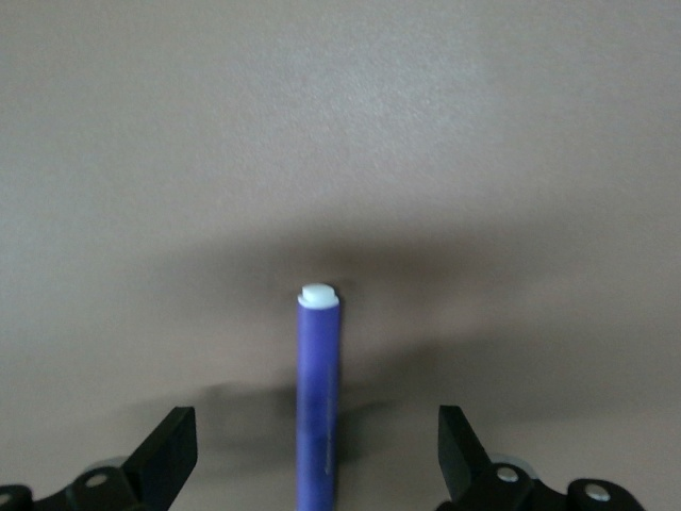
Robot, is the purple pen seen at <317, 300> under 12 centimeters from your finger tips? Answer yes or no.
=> yes
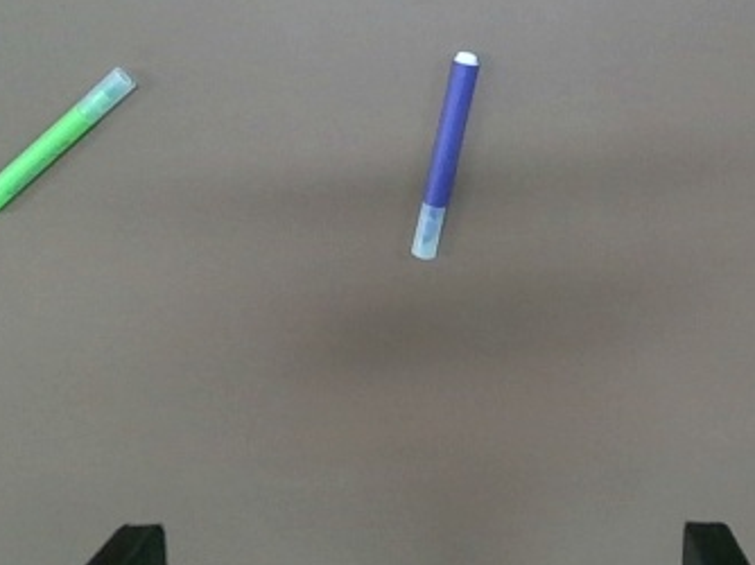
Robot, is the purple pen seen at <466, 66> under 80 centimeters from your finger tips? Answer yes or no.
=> yes
